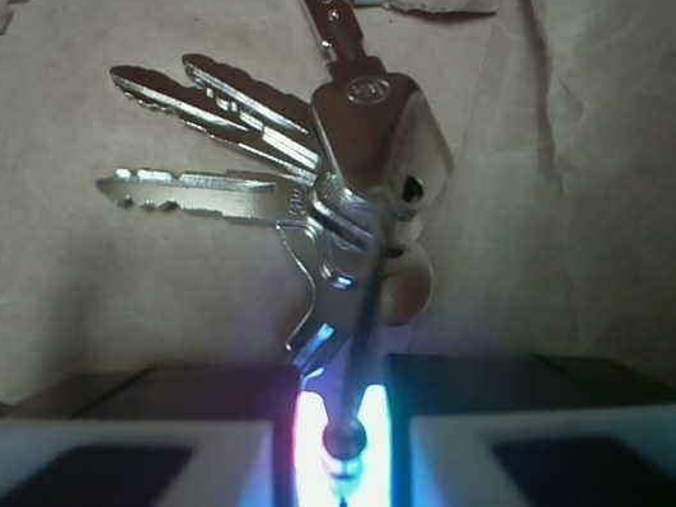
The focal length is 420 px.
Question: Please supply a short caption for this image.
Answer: Metal keys on creased brown paper

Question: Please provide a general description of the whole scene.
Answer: Several metallic keys are bunched together on a creased, brown, paper-like surface. In the foreground, two dark and pale gripper parts appear at the lower edge, with a blurred thin rod with a rounded end between them. A bright white and bluish glow is visible at the bottom of the image.

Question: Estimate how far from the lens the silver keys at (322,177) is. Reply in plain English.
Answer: Around 0.072 meters.

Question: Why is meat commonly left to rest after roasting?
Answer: Resting allows the juices to redistribute, so that less liquid is lost when the meat is carved.

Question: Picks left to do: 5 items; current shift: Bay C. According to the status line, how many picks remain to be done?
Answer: There are 5 items left to pick.

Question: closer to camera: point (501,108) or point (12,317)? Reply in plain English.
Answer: Point (12,317) is nearer.

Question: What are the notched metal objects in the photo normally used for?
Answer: Opening and closing locks.

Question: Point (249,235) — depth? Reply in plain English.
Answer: Close to 0.074 meters.

